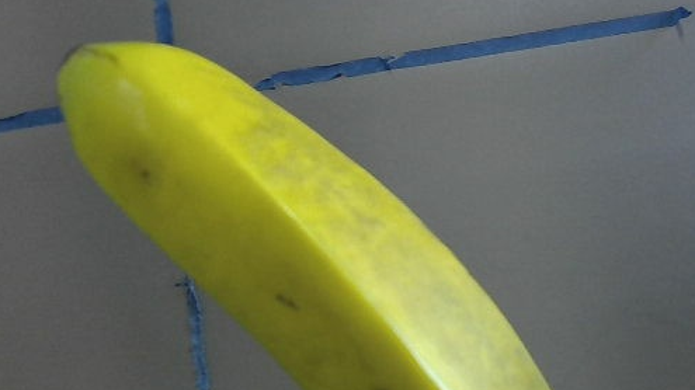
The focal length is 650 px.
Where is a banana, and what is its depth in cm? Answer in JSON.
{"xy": [416, 368], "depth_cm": 10.3}
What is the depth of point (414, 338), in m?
0.105
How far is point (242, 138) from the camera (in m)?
0.111
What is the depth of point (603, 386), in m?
0.359
